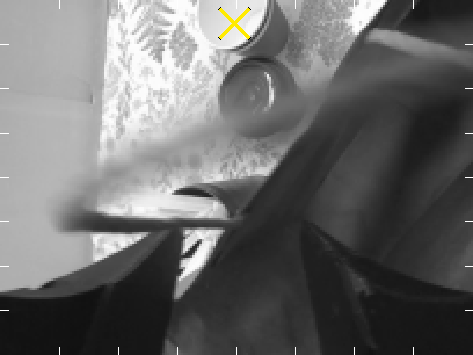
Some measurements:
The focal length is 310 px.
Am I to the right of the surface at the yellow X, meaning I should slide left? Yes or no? yes
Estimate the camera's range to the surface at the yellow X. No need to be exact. 0.33 m
